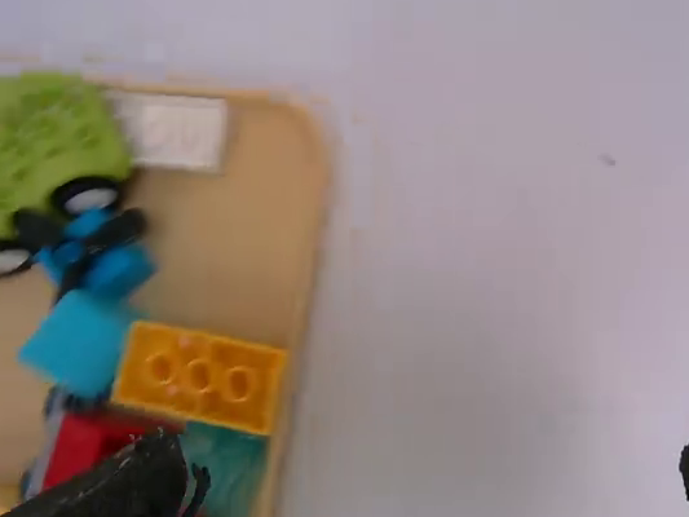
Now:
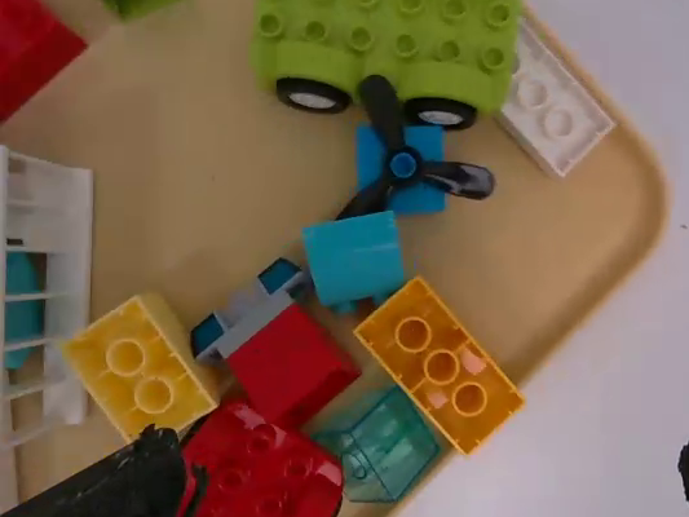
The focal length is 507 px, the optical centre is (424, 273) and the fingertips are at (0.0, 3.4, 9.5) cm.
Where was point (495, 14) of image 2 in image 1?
[72, 105]
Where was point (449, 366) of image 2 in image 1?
[206, 370]
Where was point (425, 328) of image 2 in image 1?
[169, 356]
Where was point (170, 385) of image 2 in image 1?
out of view
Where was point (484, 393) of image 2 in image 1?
[248, 370]
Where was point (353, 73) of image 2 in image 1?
[2, 220]
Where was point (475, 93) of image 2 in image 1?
[82, 165]
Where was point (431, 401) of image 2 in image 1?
[211, 408]
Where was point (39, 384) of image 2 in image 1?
out of view
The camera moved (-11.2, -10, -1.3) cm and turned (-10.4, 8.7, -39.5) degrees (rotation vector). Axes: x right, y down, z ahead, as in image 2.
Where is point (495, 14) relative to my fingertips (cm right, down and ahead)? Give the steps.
Match in image 1: (72, 105)
Lens distortion: small
Without the rotation = (72, 105) rotated by (10.4, -8.7, 39.5) degrees = (173, -296)
Parallax in x = 173 - 495 = -322 px
Pixels from centre = 173 - 424 = -251 px
Depth = (focal length · move right - pixels from centre · move ahead) / parallax = (507 · (-11.2) - (-251) · (-1.3)) / (-322) = (-5678.4 - 326.3) / (-322) = -6004.7 / (-322) = 18.6 cm
Right of the camera = (x - centre x) · depth / focal length = (495 - 424) · 18.6 / 507 = 2.6 cm
Down from the camera = (y - centre y) · depth / focal length = (14 - 273) · 18.6 / 507 = -9.5 cm
Offset = (right, down, depth) - fingertips = (2.6, -9.5, 18.6) - (0.0, 3.4, 9.5) = (2.6, -12.9, 9.1) cm
Between the fingers? no
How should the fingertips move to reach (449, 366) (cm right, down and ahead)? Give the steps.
Match in image 1: (206, 370)
Lens distortion: small
Without the rotation = (206, 370) rotated by (10.4, -8.7, 39.5) degrees = (129, 86)
Parallax in x = 129 - 449 = -320 px
Pixels from centre = 129 - 424 = -295 px
Depth = (focal length · move right - pixels from centre · move ahead) / parallax = (507 · (-11.2) - (-295) · (-1.3)) / (-320) = (-5678.4 - 383.5) / (-320) = -6061.9 / (-320) = 18.9 cm
Right of the camera = (x - centre x) · depth / focal length = (449 - 424) · 18.9 / 507 = 0.9 cm
Down from the camera = (y - centre y) · depth / focal length = (366 - 273) · 18.9 / 507 = 3.5 cm
Offset = (right, down, depth) - fingertips = (0.9, 3.5, 18.9) - (0.0, 3.4, 9.5) = (0.9, 0.1, 9.4) cm
Between the fingers? no
